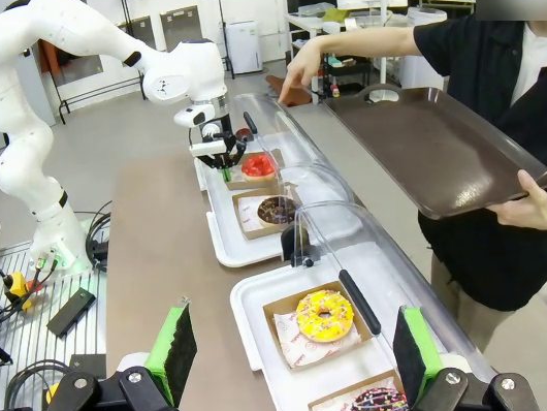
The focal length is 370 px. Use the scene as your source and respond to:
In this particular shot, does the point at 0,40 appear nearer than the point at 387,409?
No

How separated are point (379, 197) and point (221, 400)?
182.6 centimetres

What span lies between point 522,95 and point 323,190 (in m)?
0.40

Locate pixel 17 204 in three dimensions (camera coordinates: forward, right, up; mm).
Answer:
(2567, -2076, 8)

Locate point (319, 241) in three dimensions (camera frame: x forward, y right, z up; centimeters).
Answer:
(69.8, 8.6, -6.6)

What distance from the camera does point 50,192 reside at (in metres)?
0.85

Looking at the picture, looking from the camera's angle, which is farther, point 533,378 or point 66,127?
point 66,127

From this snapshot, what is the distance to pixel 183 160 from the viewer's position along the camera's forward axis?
106.6 cm

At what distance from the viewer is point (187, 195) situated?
93.1 centimetres

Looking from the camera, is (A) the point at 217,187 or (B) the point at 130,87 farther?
(B) the point at 130,87

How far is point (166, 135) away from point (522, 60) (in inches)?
117.15

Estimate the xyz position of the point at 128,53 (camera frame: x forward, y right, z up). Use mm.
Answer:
(700, -300, 316)

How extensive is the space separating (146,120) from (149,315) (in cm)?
312.8

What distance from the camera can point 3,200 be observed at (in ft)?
8.69

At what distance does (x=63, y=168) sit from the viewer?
2918 millimetres

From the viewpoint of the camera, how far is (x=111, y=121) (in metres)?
3.53

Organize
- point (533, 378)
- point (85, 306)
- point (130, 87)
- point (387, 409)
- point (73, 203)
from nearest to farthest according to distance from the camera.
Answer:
point (387, 409) < point (85, 306) < point (533, 378) < point (73, 203) < point (130, 87)

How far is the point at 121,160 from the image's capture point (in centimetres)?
287.5

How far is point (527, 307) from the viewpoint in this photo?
1489 mm

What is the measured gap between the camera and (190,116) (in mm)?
774

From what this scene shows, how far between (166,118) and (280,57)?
5.822 ft

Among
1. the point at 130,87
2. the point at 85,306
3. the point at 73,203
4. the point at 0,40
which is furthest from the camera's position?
the point at 130,87

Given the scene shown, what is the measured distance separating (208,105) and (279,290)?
40.8 cm
